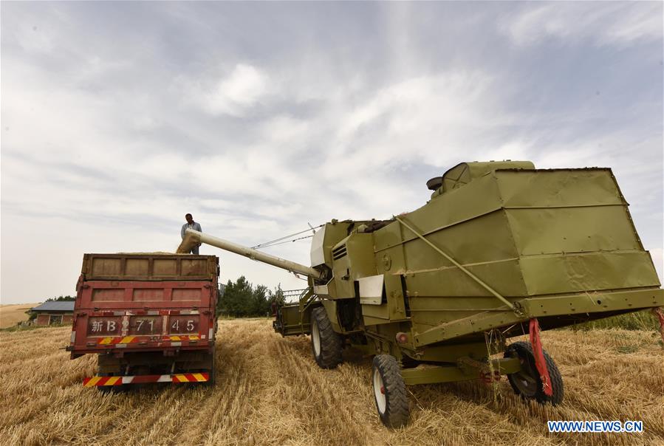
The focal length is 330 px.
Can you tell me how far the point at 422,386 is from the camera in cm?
507

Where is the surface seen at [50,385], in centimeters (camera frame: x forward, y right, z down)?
(512, -441, 255)

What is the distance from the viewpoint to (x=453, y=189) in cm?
385

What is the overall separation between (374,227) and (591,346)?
5.65 meters

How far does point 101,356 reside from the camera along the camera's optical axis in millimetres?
5062

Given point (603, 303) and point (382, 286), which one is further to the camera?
point (382, 286)

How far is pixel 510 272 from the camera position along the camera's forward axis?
2848 millimetres

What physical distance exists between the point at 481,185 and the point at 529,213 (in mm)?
495

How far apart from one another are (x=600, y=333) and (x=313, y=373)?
760 centimetres

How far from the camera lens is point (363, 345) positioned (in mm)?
6301

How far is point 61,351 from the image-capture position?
8578 millimetres

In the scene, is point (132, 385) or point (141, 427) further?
point (132, 385)

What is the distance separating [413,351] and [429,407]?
75 cm

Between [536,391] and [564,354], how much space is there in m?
3.02

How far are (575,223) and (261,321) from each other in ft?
57.4

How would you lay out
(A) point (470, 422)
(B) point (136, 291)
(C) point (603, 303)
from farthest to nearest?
(B) point (136, 291) → (A) point (470, 422) → (C) point (603, 303)

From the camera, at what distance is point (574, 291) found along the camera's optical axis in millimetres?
2791

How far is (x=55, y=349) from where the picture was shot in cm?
888

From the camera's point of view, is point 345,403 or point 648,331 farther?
point 648,331

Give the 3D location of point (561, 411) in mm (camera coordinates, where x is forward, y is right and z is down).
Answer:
(3605, 2535, 2082)

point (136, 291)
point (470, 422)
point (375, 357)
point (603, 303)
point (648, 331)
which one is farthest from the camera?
point (648, 331)

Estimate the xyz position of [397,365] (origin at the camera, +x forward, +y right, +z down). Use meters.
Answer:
(3.85, 0.77, 1.67)

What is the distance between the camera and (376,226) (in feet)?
18.1
